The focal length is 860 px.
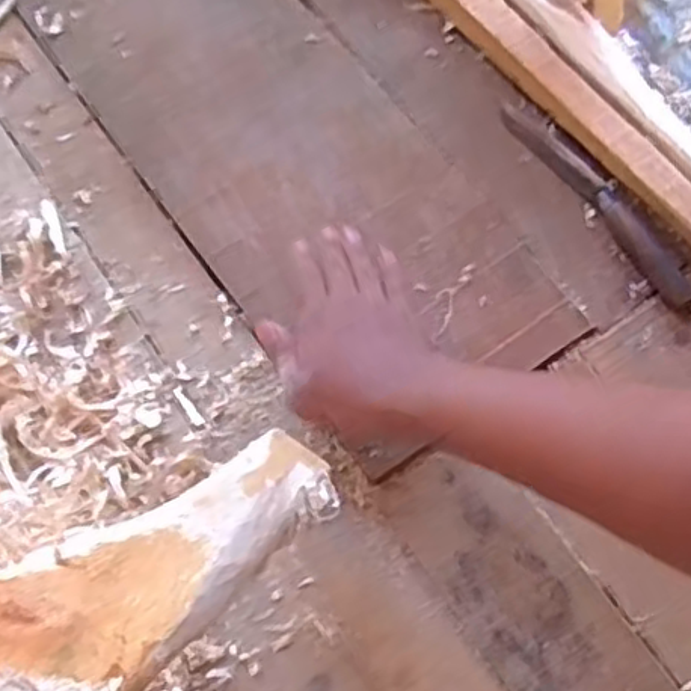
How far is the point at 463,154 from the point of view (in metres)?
0.691

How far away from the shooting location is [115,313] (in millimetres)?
657

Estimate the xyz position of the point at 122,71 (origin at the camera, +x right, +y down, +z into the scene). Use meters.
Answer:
(-0.174, -0.215, 0.770)

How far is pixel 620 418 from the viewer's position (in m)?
0.358

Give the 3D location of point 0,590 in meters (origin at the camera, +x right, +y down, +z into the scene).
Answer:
(-0.080, 0.058, 0.209)

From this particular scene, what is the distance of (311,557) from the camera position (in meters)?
0.556

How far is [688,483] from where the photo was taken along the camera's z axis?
0.331 metres

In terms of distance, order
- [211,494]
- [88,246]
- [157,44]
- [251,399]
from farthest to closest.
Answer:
[157,44] → [88,246] → [251,399] → [211,494]

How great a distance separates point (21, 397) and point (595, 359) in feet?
1.292

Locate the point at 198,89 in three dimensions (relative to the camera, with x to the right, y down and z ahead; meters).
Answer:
(-0.112, -0.198, 0.746)

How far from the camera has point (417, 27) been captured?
74.6cm

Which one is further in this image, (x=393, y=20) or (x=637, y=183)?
(x=393, y=20)

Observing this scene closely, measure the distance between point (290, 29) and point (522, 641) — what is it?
521 millimetres

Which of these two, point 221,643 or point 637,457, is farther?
point 221,643

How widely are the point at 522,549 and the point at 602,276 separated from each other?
0.702ft

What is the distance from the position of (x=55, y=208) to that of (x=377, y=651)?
16.36 inches

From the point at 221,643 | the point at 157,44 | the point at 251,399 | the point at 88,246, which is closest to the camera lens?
the point at 221,643

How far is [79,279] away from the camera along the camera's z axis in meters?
0.678

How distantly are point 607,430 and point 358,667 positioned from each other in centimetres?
25.0

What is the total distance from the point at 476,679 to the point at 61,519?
27.4 centimetres

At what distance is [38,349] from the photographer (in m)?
0.647

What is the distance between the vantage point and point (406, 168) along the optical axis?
0.678 metres
